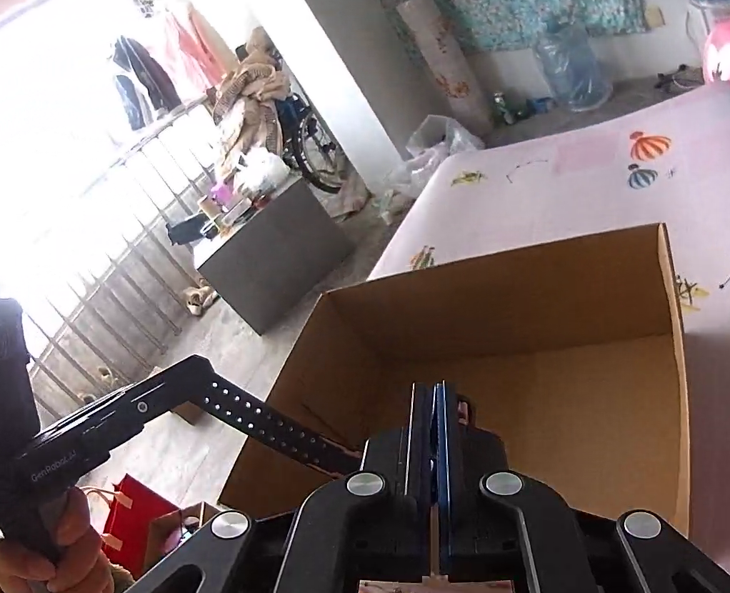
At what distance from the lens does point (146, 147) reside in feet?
7.606

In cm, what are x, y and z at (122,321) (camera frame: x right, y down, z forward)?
(-139.7, 14.1, 223.8)

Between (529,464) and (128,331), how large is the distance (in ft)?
8.177

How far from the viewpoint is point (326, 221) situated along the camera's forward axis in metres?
1.669

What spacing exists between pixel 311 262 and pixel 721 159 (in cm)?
149.2

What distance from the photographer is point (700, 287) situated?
0.823 feet

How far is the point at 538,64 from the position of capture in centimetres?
167.6

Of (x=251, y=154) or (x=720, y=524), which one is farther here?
(x=251, y=154)

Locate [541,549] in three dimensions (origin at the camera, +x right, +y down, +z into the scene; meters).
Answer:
(0.026, 0.041, 0.057)

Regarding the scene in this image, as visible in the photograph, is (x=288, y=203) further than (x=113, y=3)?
No

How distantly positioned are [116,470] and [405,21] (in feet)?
7.863

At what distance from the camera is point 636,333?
252 mm

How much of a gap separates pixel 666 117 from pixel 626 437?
42.2 centimetres

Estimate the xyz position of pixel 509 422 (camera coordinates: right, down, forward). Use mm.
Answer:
(95, 86, 275)

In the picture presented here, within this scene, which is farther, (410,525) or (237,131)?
(237,131)

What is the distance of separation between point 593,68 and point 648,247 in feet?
5.872

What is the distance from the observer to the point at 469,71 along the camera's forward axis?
70.53 inches

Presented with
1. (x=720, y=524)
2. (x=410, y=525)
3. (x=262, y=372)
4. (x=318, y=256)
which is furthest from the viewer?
(x=318, y=256)

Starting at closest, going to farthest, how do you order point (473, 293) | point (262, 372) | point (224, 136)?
1. point (473, 293)
2. point (262, 372)
3. point (224, 136)

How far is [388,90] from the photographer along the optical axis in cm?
181.1

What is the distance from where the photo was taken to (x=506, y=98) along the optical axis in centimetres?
187.4

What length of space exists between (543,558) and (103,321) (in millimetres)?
2585

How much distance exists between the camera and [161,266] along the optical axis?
7.962ft
